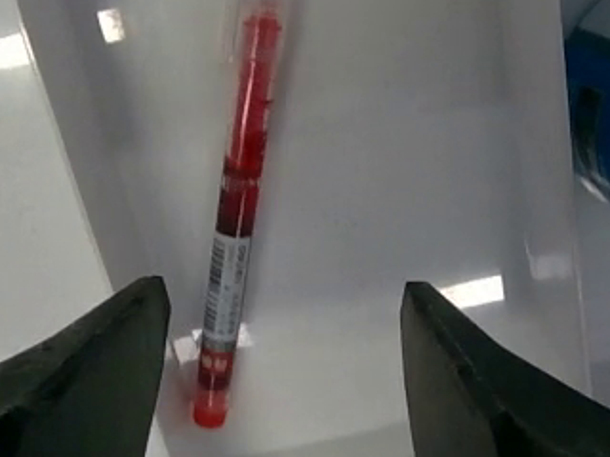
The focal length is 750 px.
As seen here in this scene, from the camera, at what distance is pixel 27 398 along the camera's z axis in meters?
0.088

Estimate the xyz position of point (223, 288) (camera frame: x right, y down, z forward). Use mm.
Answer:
(-21, 15, 194)

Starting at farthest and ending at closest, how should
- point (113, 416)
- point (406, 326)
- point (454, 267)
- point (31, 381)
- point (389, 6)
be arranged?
point (454, 267)
point (389, 6)
point (406, 326)
point (113, 416)
point (31, 381)

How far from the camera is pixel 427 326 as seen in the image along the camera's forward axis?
120 mm

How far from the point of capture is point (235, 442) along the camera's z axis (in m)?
0.218

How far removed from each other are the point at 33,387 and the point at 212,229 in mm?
103

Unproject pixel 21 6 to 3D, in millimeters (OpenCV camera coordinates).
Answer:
(-65, -51, 169)

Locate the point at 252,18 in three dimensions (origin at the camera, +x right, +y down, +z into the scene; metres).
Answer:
(-0.012, -0.049, 0.173)

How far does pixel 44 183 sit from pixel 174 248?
0.118 ft

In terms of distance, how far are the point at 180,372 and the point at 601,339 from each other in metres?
0.119

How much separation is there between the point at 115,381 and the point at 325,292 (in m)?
0.094

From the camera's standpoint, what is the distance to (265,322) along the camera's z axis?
205 millimetres

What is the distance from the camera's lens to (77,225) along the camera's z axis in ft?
0.631

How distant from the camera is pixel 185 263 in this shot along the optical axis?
19.4 centimetres

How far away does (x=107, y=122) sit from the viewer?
18.1cm

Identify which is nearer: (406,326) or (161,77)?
(406,326)

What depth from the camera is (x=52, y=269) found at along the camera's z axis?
0.641 ft

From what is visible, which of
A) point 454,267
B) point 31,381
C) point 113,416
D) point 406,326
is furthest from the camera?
point 454,267

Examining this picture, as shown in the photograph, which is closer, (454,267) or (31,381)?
(31,381)

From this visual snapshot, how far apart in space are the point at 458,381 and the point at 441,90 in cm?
10.4

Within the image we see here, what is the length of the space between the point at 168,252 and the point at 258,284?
0.026m

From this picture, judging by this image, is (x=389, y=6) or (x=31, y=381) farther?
(x=389, y=6)

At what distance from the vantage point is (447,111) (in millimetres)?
185
